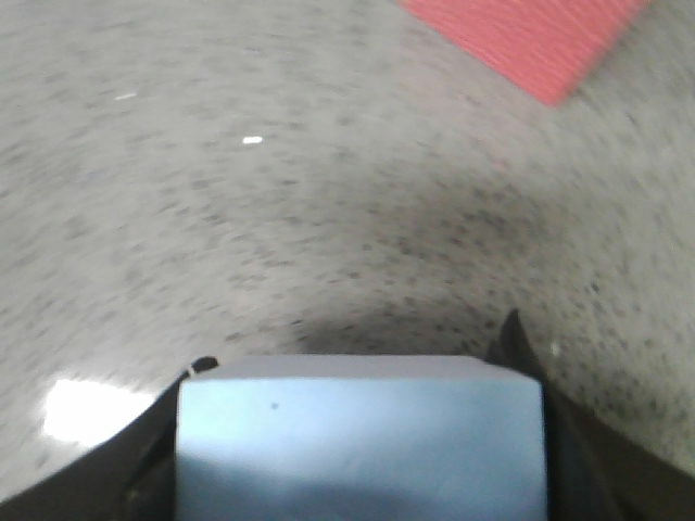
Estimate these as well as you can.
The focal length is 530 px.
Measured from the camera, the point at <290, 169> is 175 mm away.
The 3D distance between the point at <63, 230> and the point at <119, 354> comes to 43 mm.
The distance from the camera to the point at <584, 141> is 177 mm.
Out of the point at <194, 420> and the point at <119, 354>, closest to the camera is the point at <194, 420>.
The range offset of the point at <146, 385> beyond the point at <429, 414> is 80 mm.
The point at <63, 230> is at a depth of 171 mm.
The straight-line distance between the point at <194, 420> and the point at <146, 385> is 90 mm.
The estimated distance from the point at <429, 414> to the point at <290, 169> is 109 mm.
